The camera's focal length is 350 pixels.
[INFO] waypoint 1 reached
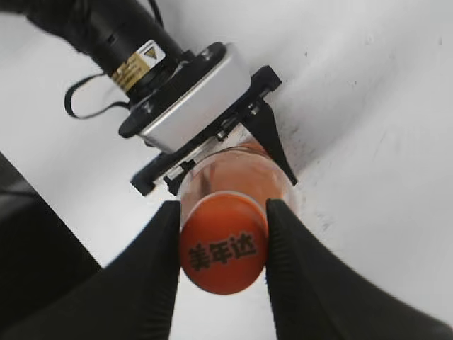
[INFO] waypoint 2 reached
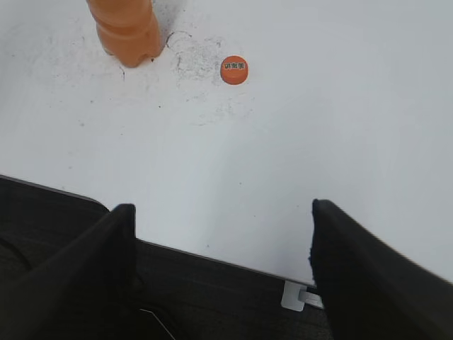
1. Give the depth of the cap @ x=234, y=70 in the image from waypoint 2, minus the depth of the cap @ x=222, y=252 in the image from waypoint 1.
25.0 centimetres.
